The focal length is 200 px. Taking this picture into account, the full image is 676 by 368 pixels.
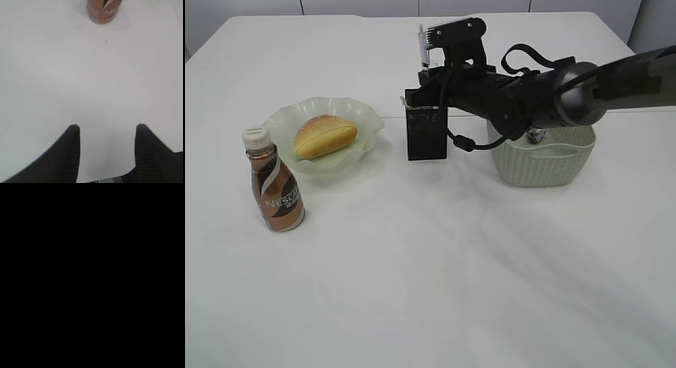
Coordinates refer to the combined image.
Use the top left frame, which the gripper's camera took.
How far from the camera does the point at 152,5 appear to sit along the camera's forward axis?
0.385m

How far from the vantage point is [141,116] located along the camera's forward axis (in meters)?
0.385

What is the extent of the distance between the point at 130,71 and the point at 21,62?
0.660 feet

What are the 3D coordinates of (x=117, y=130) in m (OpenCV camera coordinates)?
(0.049, 0.074, 0.384)

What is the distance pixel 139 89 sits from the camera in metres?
0.385

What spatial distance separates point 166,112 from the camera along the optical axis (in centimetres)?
38.7

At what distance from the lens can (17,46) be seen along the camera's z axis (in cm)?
37.5

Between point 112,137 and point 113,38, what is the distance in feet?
0.613

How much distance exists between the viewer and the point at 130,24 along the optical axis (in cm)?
38.3

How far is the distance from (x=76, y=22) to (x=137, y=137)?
1.030ft

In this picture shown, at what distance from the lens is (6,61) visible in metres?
0.374

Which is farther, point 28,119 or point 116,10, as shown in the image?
point 28,119

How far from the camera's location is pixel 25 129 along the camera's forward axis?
376 millimetres

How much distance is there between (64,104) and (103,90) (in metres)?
0.076

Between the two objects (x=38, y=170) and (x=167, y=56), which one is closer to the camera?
(x=38, y=170)

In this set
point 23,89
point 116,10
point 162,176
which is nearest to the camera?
point 162,176

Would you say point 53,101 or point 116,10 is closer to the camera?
point 116,10

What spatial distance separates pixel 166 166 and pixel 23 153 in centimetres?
34.6

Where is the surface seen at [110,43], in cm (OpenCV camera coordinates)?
(3.6, -9.1, 38.2)

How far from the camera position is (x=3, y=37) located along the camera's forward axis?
374 mm

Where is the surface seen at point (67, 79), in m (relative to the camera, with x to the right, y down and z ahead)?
(-0.045, -0.023, 0.379)

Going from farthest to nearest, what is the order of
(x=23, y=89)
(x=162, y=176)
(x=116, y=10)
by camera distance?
(x=23, y=89), (x=116, y=10), (x=162, y=176)
